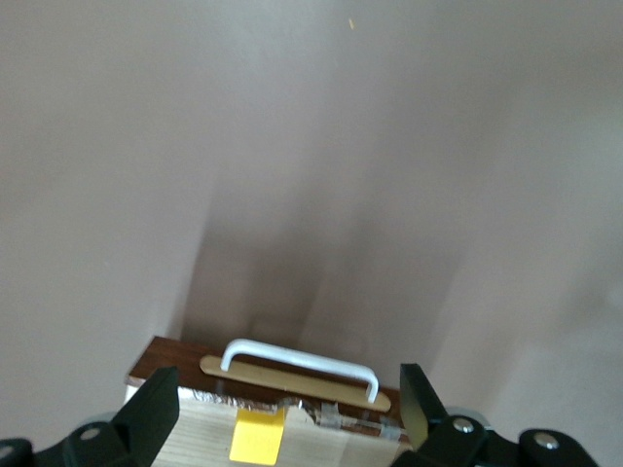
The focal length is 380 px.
### Find the distance between the block at pixel (x=258, y=437) and the camera. I need it in m.
0.378

### How far does the handle at pixel (x=299, y=357) lie from the point of view of this shot in m?
0.387

### How far back from the lens is the surface at (x=598, y=91) in m?
0.475

### Give the depth of the surface at (x=293, y=162) relative to the camera. I need it in m.
0.475

